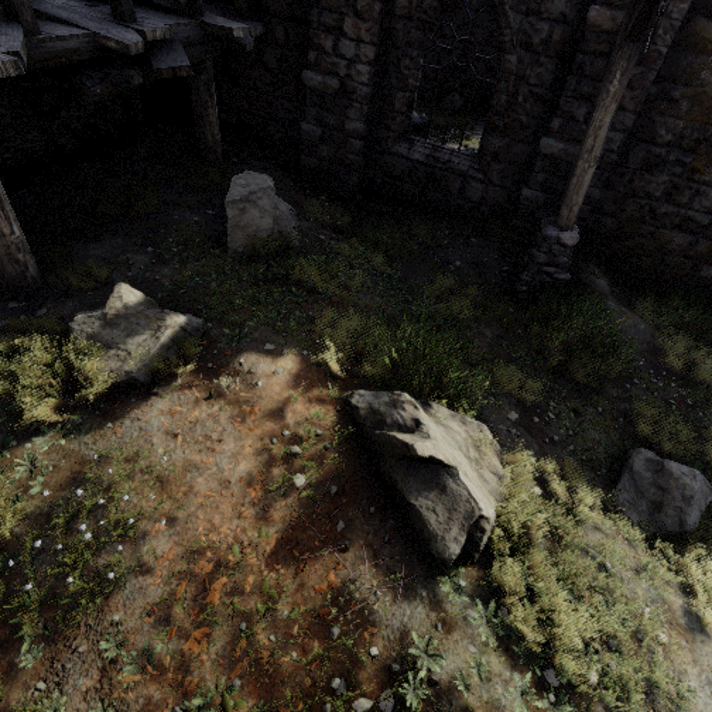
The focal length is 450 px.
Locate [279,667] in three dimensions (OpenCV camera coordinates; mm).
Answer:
(-525, 2162, 3356)

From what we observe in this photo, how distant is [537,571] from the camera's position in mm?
4048

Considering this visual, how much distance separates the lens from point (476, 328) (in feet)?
23.7

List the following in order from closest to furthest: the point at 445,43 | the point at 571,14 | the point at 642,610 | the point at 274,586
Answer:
the point at 274,586 → the point at 642,610 → the point at 571,14 → the point at 445,43

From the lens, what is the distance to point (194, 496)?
4093 millimetres

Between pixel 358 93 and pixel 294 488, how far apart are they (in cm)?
744

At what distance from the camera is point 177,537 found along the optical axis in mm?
3877

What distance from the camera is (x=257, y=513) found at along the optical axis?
4.05 metres

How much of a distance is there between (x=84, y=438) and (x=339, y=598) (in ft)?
9.12

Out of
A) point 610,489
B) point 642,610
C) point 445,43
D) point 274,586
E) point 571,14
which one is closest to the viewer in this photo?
point 274,586

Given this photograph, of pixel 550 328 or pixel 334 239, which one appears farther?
pixel 334 239

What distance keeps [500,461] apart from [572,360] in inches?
108

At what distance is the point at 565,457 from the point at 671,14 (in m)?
6.80

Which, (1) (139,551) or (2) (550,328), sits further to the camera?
(2) (550,328)

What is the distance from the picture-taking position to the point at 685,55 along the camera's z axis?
6724mm

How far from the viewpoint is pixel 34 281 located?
223 inches

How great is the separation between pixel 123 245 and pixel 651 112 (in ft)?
29.1

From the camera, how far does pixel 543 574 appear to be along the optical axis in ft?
12.8

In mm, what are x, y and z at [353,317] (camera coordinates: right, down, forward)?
(-12, -522, 5882)

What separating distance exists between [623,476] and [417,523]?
10.2 feet

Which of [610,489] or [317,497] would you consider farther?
[610,489]

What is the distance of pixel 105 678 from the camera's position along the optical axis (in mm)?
3288

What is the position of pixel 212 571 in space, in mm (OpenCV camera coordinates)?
(-1112, 1676, 3737)
